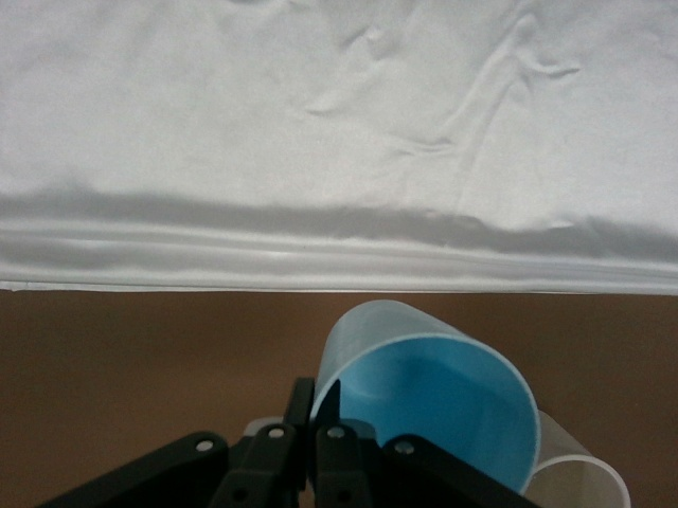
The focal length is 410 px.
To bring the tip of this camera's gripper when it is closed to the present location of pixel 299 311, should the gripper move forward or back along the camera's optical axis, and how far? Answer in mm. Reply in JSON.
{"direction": "forward", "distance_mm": 187}

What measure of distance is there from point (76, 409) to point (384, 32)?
40.9cm

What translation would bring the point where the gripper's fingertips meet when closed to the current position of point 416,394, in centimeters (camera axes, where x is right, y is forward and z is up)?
(4.7, 3.9, -0.5)

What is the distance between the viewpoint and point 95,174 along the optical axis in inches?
12.77

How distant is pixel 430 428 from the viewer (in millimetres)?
184

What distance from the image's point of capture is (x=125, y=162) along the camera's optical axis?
32.5cm

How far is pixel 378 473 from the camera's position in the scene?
0.11 m

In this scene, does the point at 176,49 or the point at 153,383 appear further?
the point at 153,383

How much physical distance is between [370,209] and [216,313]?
0.16 metres

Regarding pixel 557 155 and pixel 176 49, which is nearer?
pixel 176 49

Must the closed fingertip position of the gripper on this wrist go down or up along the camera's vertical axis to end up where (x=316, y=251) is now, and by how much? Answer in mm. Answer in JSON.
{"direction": "up", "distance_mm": 68}

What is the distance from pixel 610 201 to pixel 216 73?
0.34 metres

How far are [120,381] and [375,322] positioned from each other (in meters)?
0.29

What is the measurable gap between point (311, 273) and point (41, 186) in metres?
0.23

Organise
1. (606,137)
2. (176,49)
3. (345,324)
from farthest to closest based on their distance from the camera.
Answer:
(606,137) → (176,49) → (345,324)

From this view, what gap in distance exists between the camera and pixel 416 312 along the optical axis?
7.91 inches

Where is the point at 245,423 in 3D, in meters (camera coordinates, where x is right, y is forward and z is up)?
(-0.086, 0.363, -0.147)

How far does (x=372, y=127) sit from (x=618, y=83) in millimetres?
206

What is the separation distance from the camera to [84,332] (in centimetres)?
34.5

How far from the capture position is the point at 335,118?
32.9cm

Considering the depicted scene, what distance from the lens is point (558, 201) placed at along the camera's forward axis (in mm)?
345

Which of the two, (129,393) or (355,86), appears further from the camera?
(129,393)

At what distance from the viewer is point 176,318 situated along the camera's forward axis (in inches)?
13.67

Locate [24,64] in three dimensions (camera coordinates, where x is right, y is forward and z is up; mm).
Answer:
(-244, 314, 150)

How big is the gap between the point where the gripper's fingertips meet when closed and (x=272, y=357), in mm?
199

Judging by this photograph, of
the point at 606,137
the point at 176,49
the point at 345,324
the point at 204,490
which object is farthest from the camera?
the point at 606,137

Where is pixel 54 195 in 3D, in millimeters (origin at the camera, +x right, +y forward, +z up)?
(-228, 323, 50)
